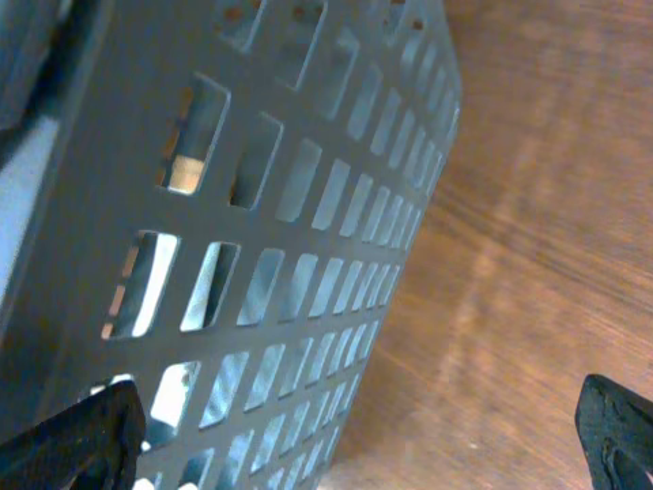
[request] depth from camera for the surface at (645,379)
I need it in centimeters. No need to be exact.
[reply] 24 cm
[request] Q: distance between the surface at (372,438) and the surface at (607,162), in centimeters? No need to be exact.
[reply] 25 cm
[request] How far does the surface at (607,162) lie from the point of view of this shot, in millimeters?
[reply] 265 mm
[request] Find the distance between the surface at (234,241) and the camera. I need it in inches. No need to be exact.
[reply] 5 in
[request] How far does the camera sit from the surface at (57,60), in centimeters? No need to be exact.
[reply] 8 cm
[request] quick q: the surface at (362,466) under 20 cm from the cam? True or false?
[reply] false
